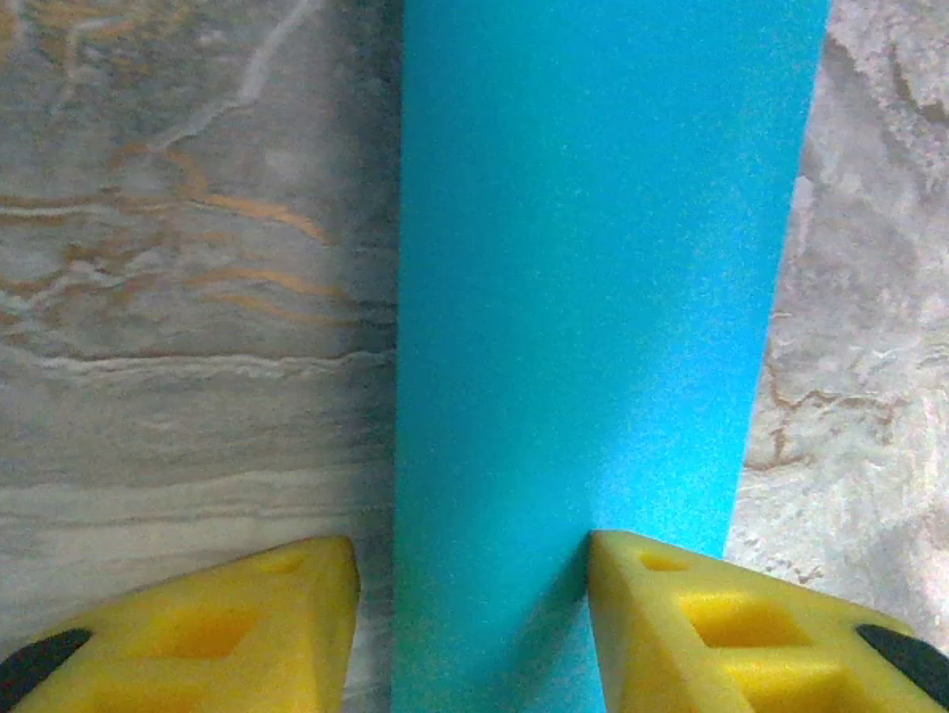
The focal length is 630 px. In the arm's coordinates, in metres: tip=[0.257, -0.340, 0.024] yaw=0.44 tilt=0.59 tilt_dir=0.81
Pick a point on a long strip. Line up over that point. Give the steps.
Long strip: at (595, 268)
Going straight down, the gripper lands at: (466, 566)
Error right in the picture ≈ 0.017 m
Error up in the picture ≈ 0.044 m
Picture right, in the arm's axes = (cos(yaw), sin(yaw)) = (cos(0.44), sin(0.44)) = (0.905, 0.426)
Picture up, in the arm's axes = (-sin(yaw), cos(yaw)) = (-0.426, 0.905)
Move = error right × picture right + error up × picture up = 0.017 × (0.905, 0.426) + 0.044 × (-0.426, 0.905) = (-0.003, 0.047) m
Goal = tip + move = (0.257, -0.340) + (-0.003, 0.047) = (0.254, -0.293) m
Distance to move = √((-0.003)² + 0.047²) = 0.047 m
Lined up before the move (within 0.02 m)? 0.047 ≥ 0.02, so no
